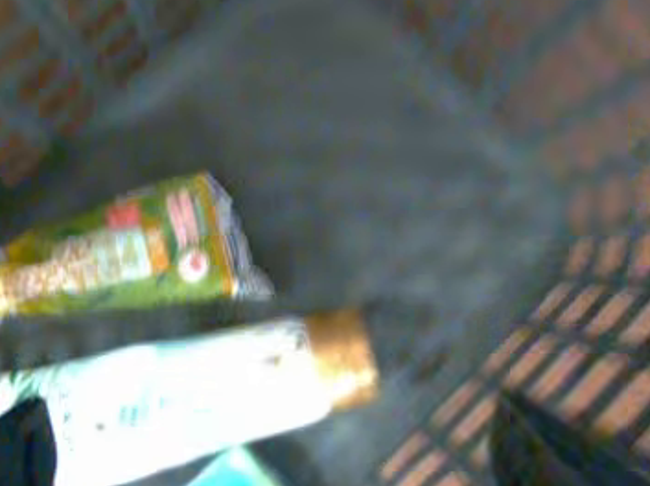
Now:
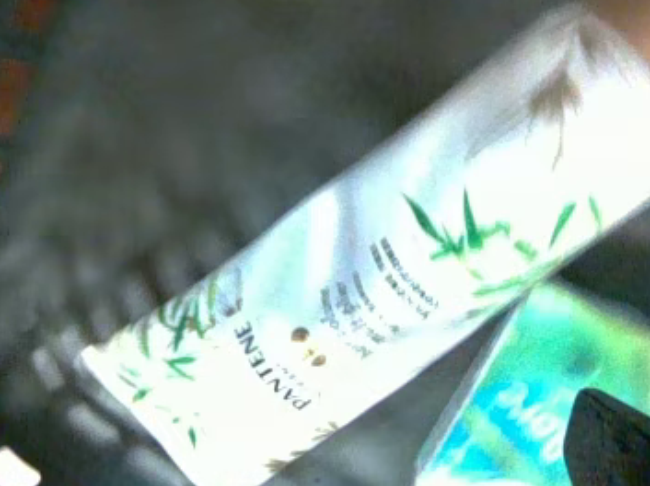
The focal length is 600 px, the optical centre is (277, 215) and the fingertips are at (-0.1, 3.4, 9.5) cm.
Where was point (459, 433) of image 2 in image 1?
out of view
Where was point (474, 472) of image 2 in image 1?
out of view
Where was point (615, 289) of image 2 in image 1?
[275, 462]
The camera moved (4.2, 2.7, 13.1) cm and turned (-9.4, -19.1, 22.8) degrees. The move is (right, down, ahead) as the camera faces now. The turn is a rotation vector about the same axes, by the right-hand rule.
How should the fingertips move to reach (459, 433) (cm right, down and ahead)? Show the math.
In image 1: out of view, so can't triangulate
Estimated depth ≈ 16.0 cm
Right of the camera = (x - centre x) · depth / focal length = (459 - 277) · 16.0 / 600 = 4.9 cm
Down from the camera = (y - centre y) · depth / focal length = (433 - 215) · 16.0 / 600 = 5.8 cm
Offset = (right, down, depth) - fingertips = (4.9, 5.8, 16.0) - (-0.1, 3.4, 9.5) = (5.0, 2.4, 6.5) cm
Would the fingertips close on that exact spot? no
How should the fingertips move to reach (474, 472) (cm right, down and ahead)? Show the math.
In image 1: out of view, so can't triangulate
Estimated depth ≈ 16.0 cm
Right of the camera = (x - centre x) · depth / focal length = (474 - 277) · 16.0 / 600 = 5.3 cm
Down from the camera = (y - centre y) · depth / focal length = (472 - 215) · 16.0 / 600 = 6.9 cm
Offset = (right, down, depth) - fingertips = (5.3, 6.9, 16.0) - (-0.1, 3.4, 9.5) = (5.4, 3.5, 6.5) cm
Would the fingertips close on that exact spot? no
